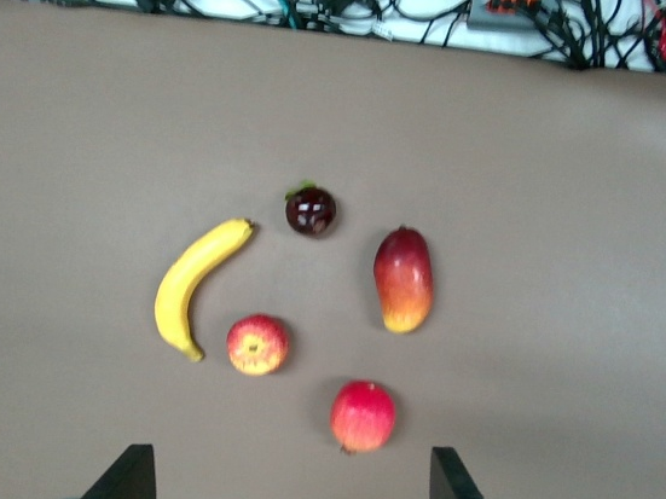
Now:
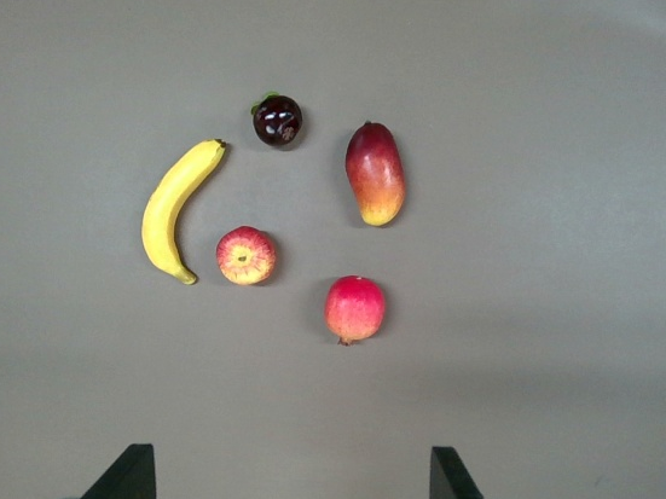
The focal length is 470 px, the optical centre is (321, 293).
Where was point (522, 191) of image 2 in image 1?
[555, 316]
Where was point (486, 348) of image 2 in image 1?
[497, 476]
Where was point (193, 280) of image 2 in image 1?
[200, 357]
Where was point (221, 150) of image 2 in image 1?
[249, 231]
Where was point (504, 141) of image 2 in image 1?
[541, 263]
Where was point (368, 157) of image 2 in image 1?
[398, 263]
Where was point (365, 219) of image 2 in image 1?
[387, 324]
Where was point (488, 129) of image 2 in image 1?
[526, 248]
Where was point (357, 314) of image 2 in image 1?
[364, 427]
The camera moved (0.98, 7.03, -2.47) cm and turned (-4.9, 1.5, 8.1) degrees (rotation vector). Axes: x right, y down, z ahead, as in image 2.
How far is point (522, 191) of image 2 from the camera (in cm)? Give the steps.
Same point in image 1: (555, 316)
Lens distortion: small
With the camera's turn undone = (555, 316) rotated by (4.9, -1.5, -8.1) degrees = (538, 244)
Disparity in y = 244 - 191 = 53 px
Pixels from centre = 244 - 293 = -49 px
Depth = (focal length · move down - pixels from centre · move ahead) / disparity = (470 · 7.03 - (-49) · (-2.47)) / 53 = (3304.1 - 121.03) / 53 = 3183.07 / 53 = 60.1 cm
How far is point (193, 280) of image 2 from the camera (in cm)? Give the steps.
Same point in image 1: (200, 357)
Lens distortion: small
With the camera's turn undone = (200, 357) rotated by (4.9, -1.5, -8.1) degrees = (195, 334)
Disparity in y = 334 - 280 = 54 px
Pixels from centre = 334 - 293 = 41 px
Depth = (focal length · move down - pixels from centre · move ahead) / disparity = (470 · 7.03 - 41 · (-2.47)) / 54 = (3304.1 - (-101.27)) / 54 = 3405.37 / 54 = 63.1 cm
